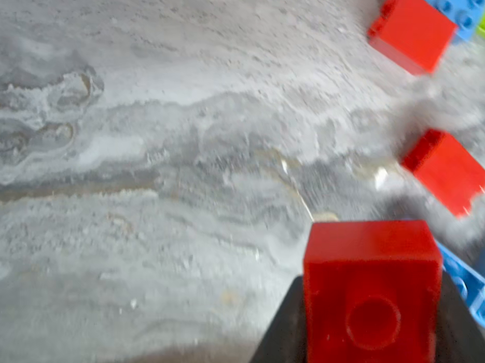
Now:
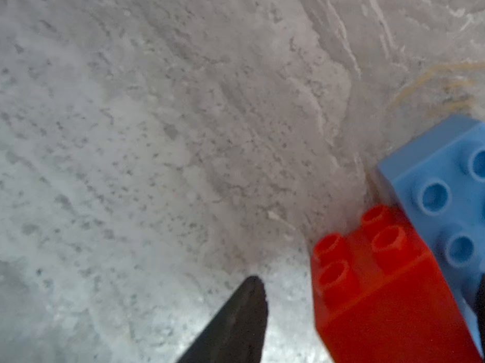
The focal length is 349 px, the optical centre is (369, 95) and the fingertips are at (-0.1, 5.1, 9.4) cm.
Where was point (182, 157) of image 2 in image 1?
[293, 20]
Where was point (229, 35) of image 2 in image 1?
out of view
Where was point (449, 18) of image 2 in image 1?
out of view
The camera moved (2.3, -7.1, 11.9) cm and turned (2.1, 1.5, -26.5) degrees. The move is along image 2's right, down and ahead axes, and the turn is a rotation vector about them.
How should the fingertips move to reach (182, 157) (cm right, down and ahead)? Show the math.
In image 1: (293, 20)
Lens distortion: small, but non-square pixels can throw off triangulation
Depth by eye ≈ 10.1 cm
Right of the camera = (x − centre x) × depth ÷ focal length = (182 − 369) × 10.1 ÷ 349 = -5.4 cm
Down from the camera = (y − centre y) × depth ÷ focal length = (157 − 95) × 10.1 ÷ 349 = 1.8 cm
From the fingertips = (right, down, depth) − fingertips = (-5.4, 1.8, 10.1) − (-0.1, 5.1, 9.4) = (-5.3, -3.3, 0.7) cm
Would the fingertips close on that exact spot? no
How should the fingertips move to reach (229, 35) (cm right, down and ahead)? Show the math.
In image 1: out of view, so can't triangulate
Depth by eye ≈ 10.1 cm
Right of the camera = (x − centre x) × depth ÷ focal length = (229 − 369) × 10.1 ÷ 349 = -4.1 cm
Down from the camera = (y − centre y) × depth ÷ focal length = (35 − 95) × 10.1 ÷ 349 = -1.7 cm
From the fingertips = (right, down, depth) − fingertips = (-4.1, -1.7, 10.1) − (-0.1, 5.1, 9.4) = (-4.0, -6.8, 0.7) cm
Would the fingertips close on that exact spot? no
